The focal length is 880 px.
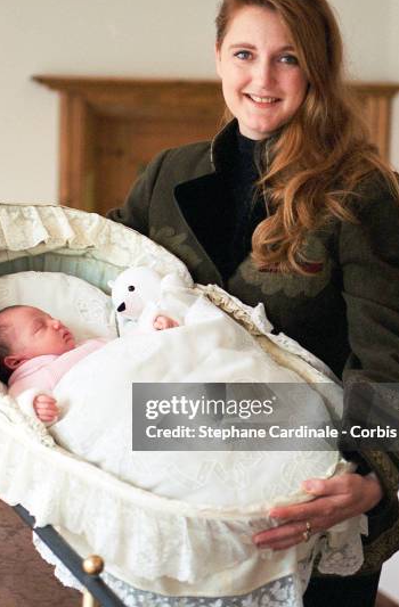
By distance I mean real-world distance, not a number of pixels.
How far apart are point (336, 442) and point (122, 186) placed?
12.8ft

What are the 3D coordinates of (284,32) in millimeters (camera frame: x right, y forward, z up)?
(105, 1096, 336)

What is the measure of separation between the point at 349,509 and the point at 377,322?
0.22m

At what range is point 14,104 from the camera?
4.40 meters

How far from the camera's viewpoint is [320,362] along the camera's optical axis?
1.08m

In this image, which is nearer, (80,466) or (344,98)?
(80,466)

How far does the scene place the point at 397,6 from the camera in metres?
4.53

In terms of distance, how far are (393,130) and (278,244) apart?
3630 mm

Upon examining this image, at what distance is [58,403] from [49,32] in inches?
149

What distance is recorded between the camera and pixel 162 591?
0.86 metres

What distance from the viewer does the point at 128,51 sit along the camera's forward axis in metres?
4.48

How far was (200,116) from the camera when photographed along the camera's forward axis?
4.64 meters

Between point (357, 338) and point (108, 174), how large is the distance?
3837mm

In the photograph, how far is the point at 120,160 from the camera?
15.6 ft

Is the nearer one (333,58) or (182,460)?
(182,460)

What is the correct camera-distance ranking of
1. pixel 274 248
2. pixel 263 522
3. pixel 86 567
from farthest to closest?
pixel 274 248, pixel 263 522, pixel 86 567

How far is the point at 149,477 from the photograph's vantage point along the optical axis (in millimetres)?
888

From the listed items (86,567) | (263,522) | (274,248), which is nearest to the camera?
(86,567)

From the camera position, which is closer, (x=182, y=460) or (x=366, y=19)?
(x=182, y=460)

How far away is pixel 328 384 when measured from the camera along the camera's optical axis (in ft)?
3.44

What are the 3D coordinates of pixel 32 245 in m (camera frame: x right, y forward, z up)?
(-0.25, 1.32, 0.09)

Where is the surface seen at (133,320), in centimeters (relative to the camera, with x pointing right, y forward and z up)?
(-9, 121, -2)

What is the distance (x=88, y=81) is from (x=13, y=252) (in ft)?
10.6
